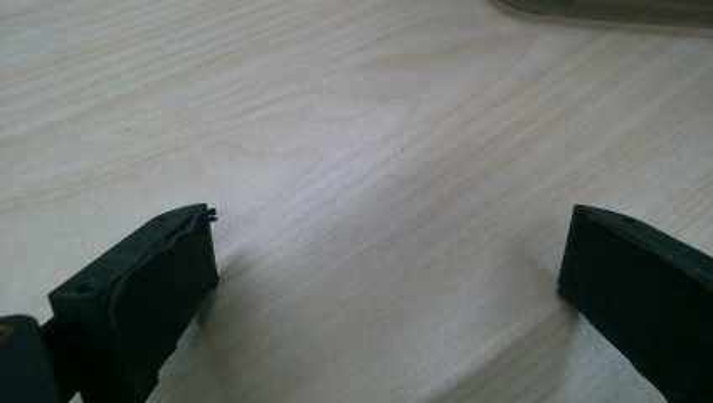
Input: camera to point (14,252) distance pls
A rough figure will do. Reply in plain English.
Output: Close to 0.10 m.
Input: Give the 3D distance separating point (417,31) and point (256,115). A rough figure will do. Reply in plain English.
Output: That's roughly 0.07 m.
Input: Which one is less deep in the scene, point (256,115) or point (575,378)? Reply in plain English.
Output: The nearer one is point (575,378).
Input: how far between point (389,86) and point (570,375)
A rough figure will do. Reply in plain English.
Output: The distance is about 0.10 m.
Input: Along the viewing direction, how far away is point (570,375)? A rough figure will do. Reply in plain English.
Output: Roughly 0.09 m.
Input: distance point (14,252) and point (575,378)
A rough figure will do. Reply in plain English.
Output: My estimate is 0.15 m.
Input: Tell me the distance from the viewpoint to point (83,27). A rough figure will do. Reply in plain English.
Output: Its depth is about 0.14 m.
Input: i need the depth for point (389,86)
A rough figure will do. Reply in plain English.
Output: It's roughly 0.13 m from the lens.
